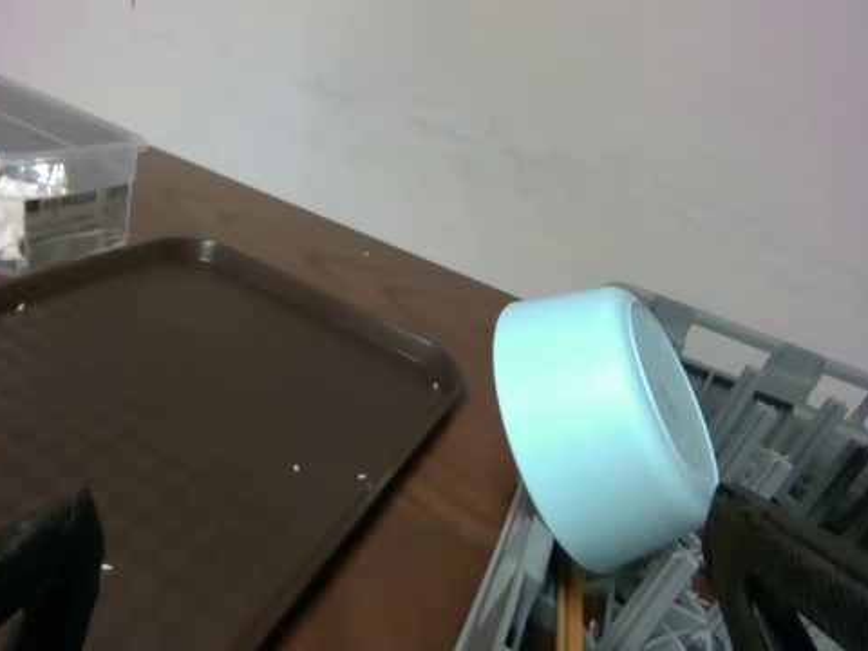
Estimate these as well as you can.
Sideways distance, fingertips to the brown serving tray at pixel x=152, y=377?

left by 16.5 centimeters

Along the approach axis only, how far from the fingertips to the brown serving tray?

25.5 centimeters

